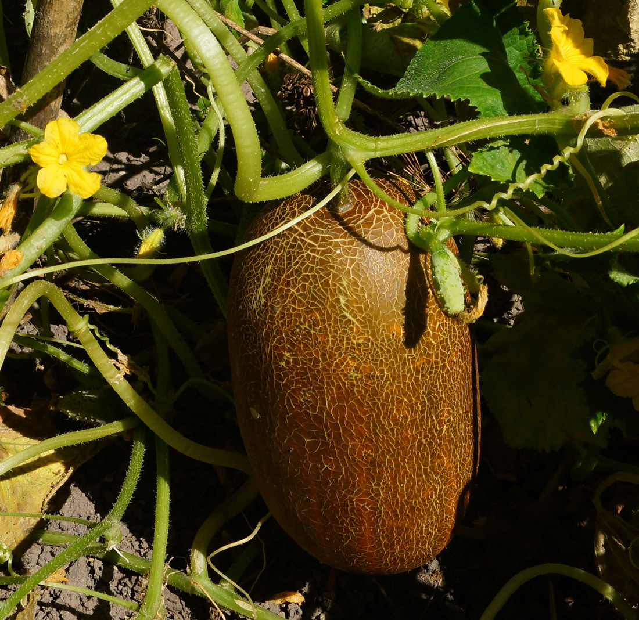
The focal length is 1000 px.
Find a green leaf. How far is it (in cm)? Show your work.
Position in the image: (540, 360)
Opposite edges: (524, 253), (542, 448)
Span in pixels = √((542 − 524)² + (448 − 253)²) = 196 px
True span ≈ 10.1 cm
Distance from the camera = focal length × true span / span in pixels = 1000 × 10.1 / 196 = 51.5 cm
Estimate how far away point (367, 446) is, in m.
0.467
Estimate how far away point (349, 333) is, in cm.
45.2
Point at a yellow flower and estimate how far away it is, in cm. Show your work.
Position in the image: (68, 159)
Opposite edges: (65, 118), (71, 193)
Span in pixels = √((71 − 65)² + (193 − 118)²) = 75 px
True span ≈ 3.2 cm
Distance from the camera = focal length × true span / span in pixels = 1000 × 3.2 / 75 = 42.7 cm
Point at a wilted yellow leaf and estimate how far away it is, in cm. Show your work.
Position in the image: (287, 598)
Opposite edges: (266, 601), (304, 597)
Span in pixels = √((304 − 266)² + (601 − 597)²) = 38 px
True span ≈ 2.1 cm
Distance from the camera = focal length × true span / span in pixels = 1000 × 2.1 / 38 = 55.3 cm
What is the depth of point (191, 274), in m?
0.621
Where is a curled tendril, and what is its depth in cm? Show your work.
Position in the image: (539, 174)
Opposite edges: (430, 216), (621, 111)
Span in pixels = √((621 − 430)² + (216 − 111)²) = 218 px
True span ≈ 9.5 cm
Distance from the camera = focal length × true span / span in pixels = 1000 × 9.5 / 218 = 43.6 cm
